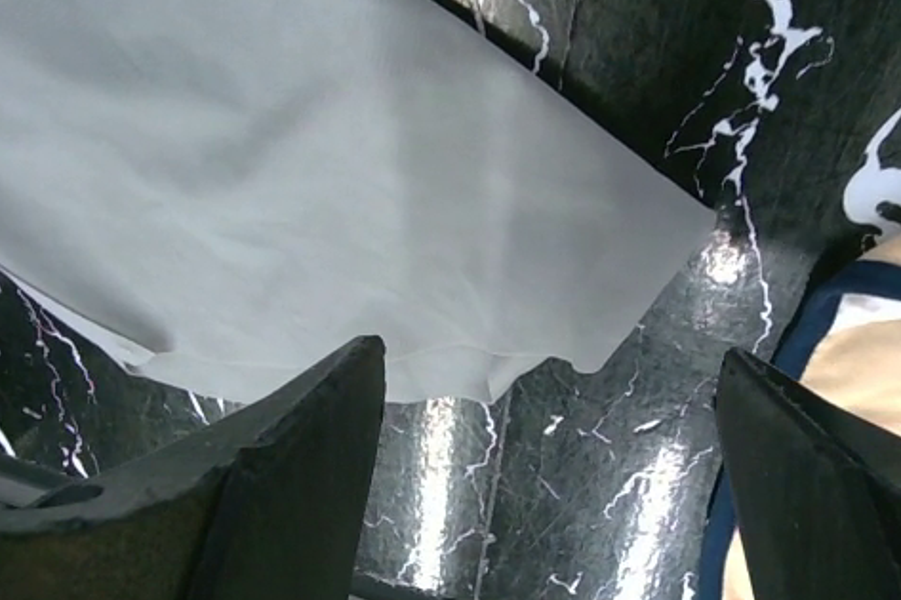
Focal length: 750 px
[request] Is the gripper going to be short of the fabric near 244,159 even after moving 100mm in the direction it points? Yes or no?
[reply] No
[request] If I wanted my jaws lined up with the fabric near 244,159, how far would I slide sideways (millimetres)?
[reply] 81mm left
